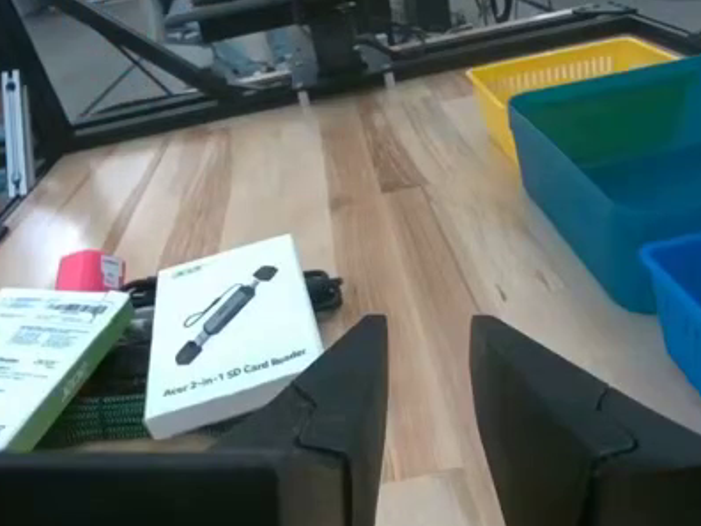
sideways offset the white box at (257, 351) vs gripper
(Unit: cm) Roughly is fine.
7 centimeters to the left
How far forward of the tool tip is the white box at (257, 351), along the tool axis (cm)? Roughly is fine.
14 centimeters
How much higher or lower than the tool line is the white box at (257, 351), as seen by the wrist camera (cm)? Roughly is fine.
9 centimeters down
